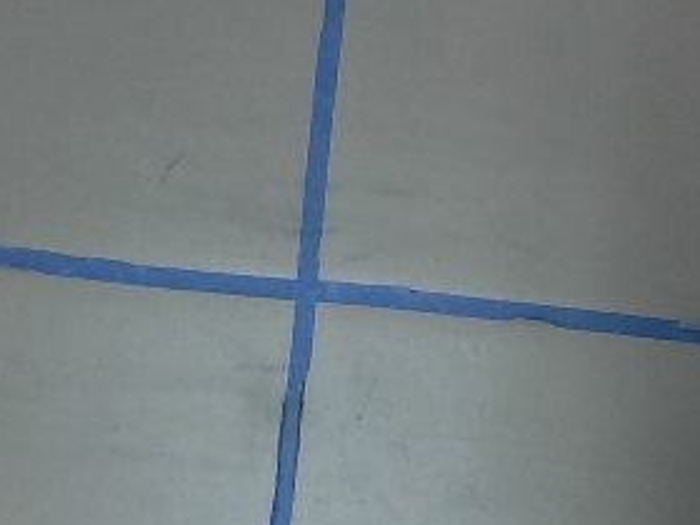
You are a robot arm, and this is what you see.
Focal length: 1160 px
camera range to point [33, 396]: 572 millimetres
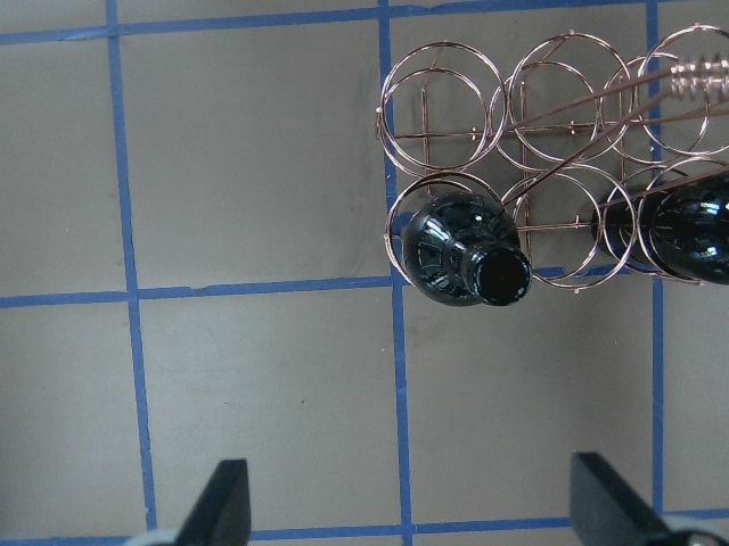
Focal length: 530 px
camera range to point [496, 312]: 487 millimetres
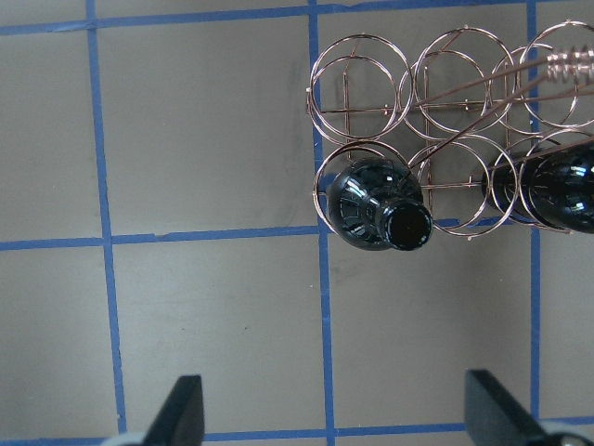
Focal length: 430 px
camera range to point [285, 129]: 477 millimetres
